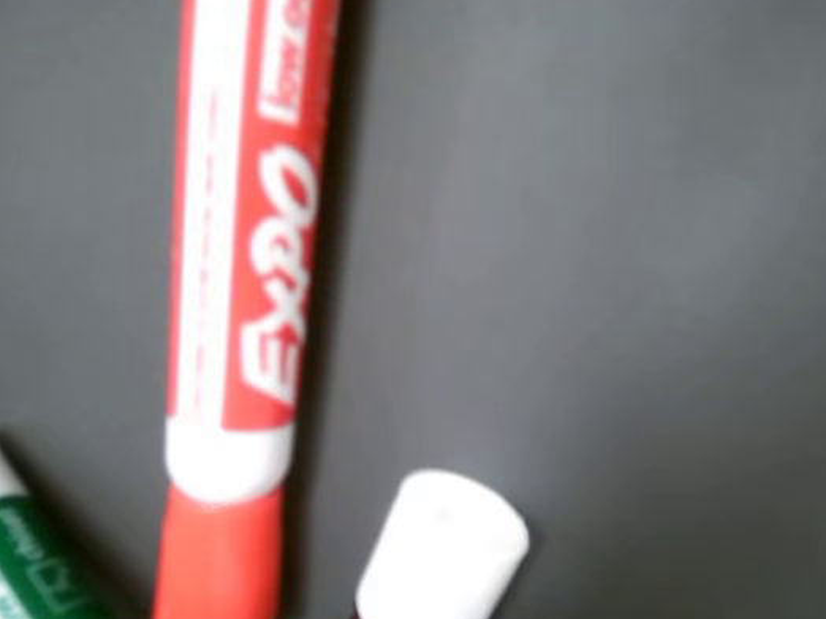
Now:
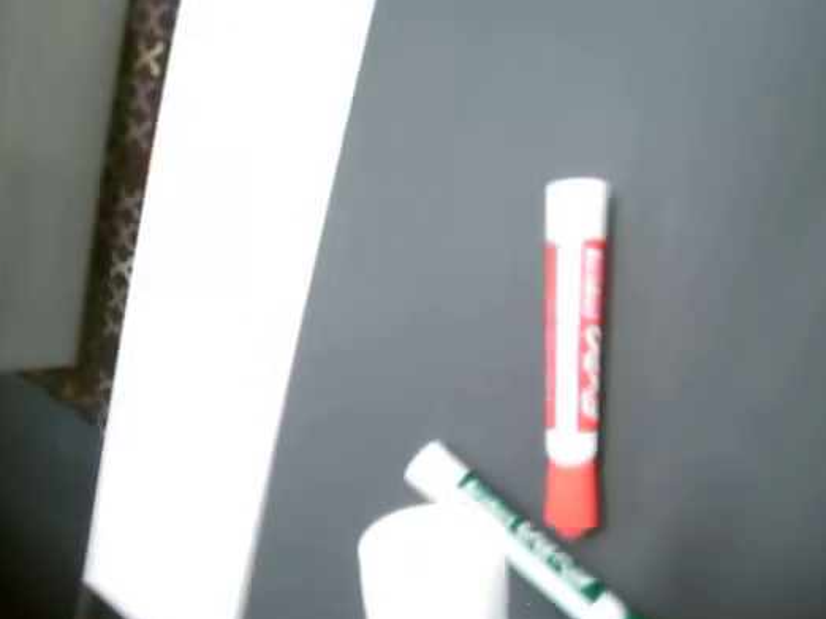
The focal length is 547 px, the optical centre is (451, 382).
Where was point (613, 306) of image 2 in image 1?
[349, 147]
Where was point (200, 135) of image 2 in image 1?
out of view
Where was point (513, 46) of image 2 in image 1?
out of view
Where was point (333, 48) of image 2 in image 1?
out of view
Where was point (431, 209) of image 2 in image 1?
out of view
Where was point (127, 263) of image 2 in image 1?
out of view
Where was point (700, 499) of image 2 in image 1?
hidden
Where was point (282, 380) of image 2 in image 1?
out of view
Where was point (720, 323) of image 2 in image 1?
[549, 215]
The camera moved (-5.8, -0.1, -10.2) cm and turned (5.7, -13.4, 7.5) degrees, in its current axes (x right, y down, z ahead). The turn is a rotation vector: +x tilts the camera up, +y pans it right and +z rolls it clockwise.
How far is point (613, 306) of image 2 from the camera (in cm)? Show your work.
Same point in image 1: (349, 147)
Lens distortion: small
Corrected for the turn = (349, 147) rotated by (-5.7, 13.4, -7.5) degrees = (455, 219)
Shift in x = 455 - 613 = -158 px
Pixels from centre = 455 - 451 = 4 px
Depth = (focal length × move right - pixels from centre × move ahead) / shift = (547 × (-5.8) - 4 × (-10.2)) / (-158) = (-3172.6 - (-40.8)) / (-158) = -3131.8 / (-158) = 19.8 cm
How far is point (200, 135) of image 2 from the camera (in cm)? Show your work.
Same point in image 1: out of view, so can't triangulate
Estimated depth ≈ 27.6 cm
